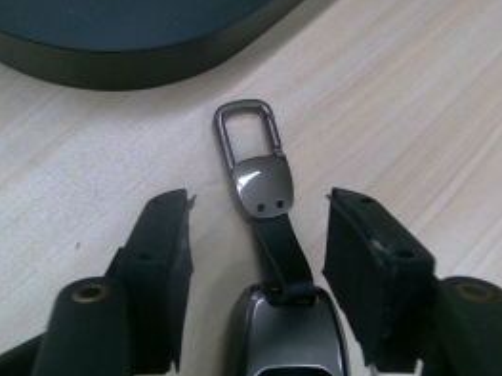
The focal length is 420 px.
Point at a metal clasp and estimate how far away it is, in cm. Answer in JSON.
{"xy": [260, 172], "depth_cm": 14.1}
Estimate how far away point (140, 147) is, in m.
0.143
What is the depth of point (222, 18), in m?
0.154
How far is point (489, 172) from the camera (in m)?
0.165
